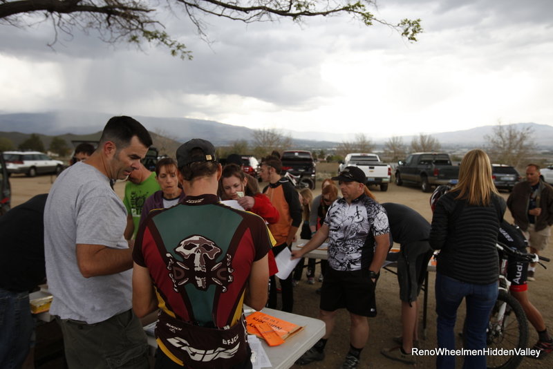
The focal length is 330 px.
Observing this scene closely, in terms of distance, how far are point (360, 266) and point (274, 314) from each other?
3.34 feet

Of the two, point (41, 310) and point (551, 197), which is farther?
point (551, 197)

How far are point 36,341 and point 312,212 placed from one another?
3.71 m

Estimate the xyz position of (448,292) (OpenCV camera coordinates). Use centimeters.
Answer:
(142, 89, 276)

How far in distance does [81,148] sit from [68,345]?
4.13 metres

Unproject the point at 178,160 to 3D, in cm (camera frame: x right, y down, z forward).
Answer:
(-46, -11, 157)

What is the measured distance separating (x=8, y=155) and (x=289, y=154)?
19.8 meters

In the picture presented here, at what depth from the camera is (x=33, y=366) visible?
290 centimetres

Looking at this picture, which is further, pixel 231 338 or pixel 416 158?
pixel 416 158

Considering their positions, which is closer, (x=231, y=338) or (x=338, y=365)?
(x=231, y=338)

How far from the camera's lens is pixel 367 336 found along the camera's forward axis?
127 inches

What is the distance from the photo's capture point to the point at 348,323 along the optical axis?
14.1 feet

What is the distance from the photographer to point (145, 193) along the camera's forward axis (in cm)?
418

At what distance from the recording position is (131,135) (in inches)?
73.8

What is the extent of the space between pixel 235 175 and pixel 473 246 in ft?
6.81

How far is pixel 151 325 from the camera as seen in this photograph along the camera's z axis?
229 centimetres

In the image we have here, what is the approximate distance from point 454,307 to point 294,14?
5.30 metres

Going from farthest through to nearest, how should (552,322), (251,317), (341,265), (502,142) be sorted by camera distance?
(502,142) > (552,322) > (341,265) > (251,317)

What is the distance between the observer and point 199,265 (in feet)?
4.49

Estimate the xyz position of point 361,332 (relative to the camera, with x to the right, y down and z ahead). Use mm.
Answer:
(822, 1422, 3223)

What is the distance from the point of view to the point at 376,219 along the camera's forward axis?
3.09 meters

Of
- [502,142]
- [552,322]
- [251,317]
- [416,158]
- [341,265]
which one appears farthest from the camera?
[502,142]

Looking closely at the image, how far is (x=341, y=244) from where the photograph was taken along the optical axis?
10.4ft
